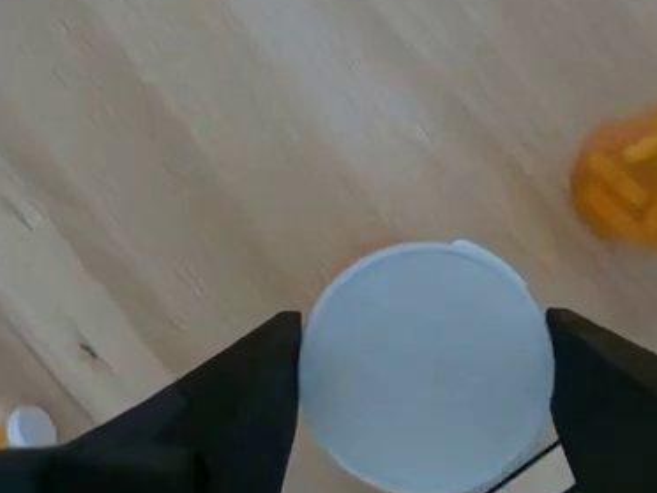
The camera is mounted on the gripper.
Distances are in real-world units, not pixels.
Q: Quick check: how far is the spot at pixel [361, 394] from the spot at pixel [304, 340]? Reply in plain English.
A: Looks like 13mm.
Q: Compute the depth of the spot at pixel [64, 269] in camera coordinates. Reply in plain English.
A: I'd say 314mm.
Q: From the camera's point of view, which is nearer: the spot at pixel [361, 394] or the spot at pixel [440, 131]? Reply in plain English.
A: The spot at pixel [361, 394] is the nearer one.
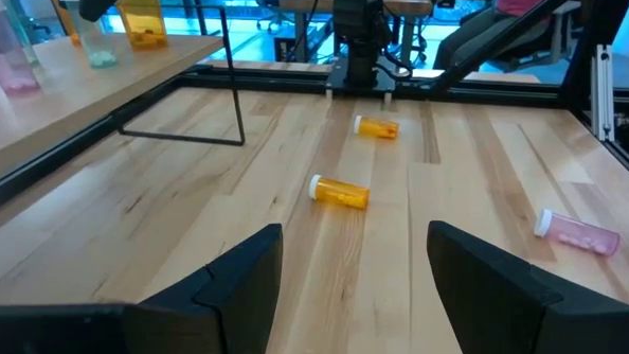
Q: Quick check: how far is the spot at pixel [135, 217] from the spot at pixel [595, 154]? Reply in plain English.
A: Looks like 586mm.
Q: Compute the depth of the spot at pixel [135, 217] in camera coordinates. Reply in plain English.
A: I'd say 366mm.
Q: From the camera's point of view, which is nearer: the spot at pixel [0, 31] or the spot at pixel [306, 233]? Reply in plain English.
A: The spot at pixel [0, 31] is the nearer one.
